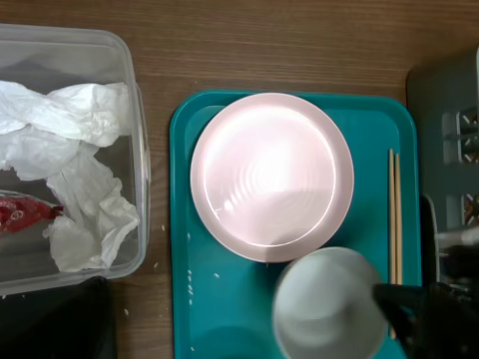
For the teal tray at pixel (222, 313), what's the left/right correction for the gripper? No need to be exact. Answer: 2 inches left
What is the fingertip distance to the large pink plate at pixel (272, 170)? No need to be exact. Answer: 11 inches
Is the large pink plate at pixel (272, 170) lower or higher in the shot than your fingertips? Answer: Higher
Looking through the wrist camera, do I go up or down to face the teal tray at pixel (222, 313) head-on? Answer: Down
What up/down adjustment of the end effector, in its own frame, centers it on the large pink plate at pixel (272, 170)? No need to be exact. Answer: 3 inches down
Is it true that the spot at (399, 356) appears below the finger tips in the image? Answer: Yes
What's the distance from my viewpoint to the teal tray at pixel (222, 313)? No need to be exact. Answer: 14 inches
